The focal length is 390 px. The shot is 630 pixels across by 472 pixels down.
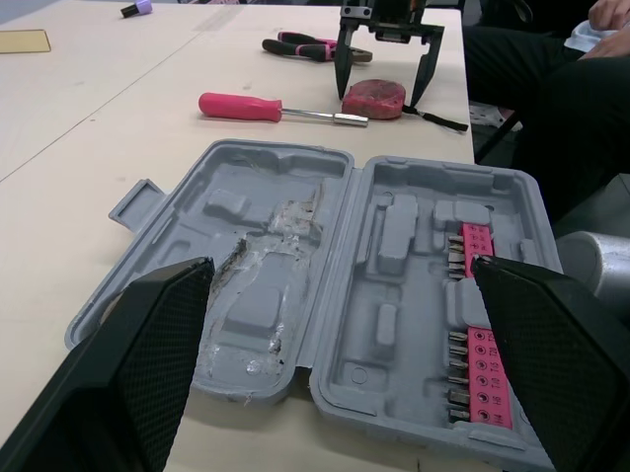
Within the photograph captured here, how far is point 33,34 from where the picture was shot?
56.7cm

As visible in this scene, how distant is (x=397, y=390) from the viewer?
0.592 ft

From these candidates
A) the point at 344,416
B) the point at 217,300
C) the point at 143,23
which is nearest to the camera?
the point at 344,416

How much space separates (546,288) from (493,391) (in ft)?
0.378

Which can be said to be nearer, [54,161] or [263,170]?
[263,170]

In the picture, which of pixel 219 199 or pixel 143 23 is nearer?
pixel 219 199

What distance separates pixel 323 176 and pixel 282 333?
14.1cm

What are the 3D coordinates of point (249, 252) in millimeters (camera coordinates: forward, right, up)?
(247, -42, -10)

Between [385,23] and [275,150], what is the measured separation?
0.182 m

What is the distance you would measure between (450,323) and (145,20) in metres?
0.745

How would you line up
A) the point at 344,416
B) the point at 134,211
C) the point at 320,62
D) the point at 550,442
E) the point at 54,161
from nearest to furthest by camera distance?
the point at 550,442
the point at 344,416
the point at 134,211
the point at 54,161
the point at 320,62

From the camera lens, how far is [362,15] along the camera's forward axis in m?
0.370

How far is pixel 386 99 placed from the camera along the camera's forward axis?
382 mm

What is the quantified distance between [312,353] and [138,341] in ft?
0.425

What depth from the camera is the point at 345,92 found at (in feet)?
1.436

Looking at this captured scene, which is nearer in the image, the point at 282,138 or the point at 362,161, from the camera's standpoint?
the point at 362,161

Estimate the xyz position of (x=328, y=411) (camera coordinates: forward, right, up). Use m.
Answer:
(0.160, 0.005, -0.073)

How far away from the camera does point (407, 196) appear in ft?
0.866

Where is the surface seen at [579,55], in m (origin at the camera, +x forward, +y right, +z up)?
(0.921, 0.634, 0.433)

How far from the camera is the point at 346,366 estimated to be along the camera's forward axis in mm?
188

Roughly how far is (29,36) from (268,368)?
0.656 meters

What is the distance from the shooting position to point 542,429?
73mm

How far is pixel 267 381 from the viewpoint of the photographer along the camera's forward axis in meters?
0.186
